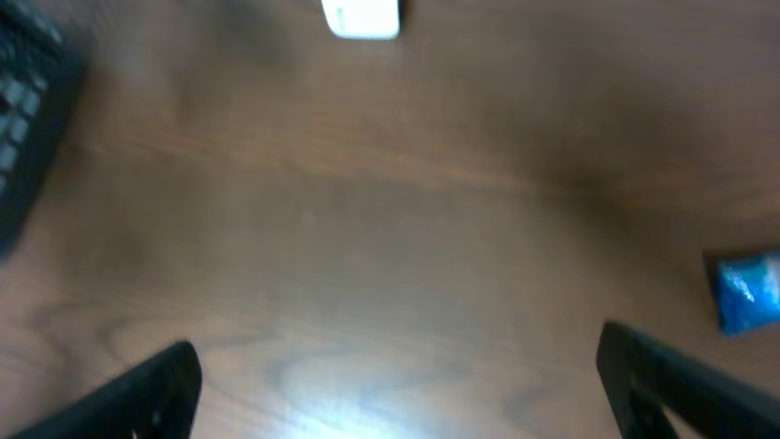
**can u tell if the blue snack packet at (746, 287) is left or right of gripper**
right

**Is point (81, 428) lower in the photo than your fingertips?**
yes

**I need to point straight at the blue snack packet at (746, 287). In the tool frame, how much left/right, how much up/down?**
right by 301 mm, down by 119 mm

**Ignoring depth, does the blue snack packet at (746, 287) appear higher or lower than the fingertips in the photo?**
higher

